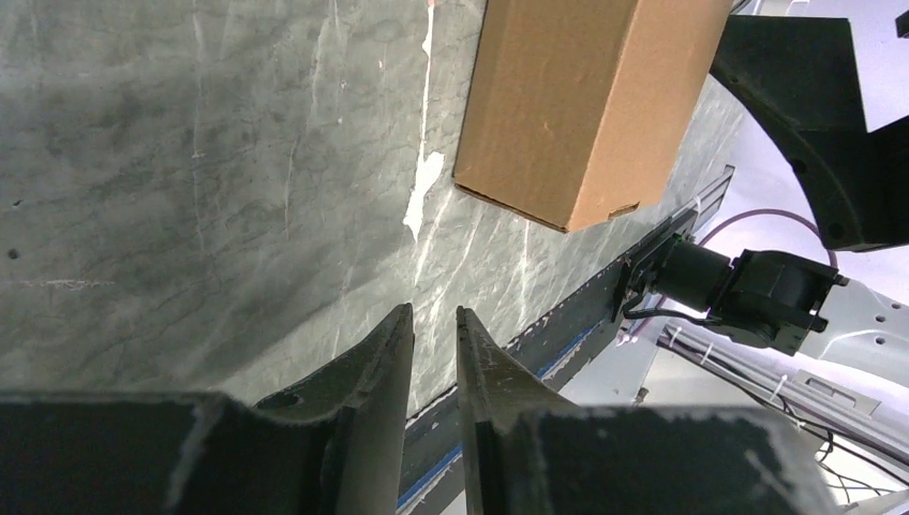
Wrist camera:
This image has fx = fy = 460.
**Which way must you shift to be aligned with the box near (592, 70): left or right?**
Right.

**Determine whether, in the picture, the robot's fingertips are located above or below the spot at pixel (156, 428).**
Above.

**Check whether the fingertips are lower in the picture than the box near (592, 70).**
Yes.

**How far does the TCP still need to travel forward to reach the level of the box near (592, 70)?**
5.0 cm.

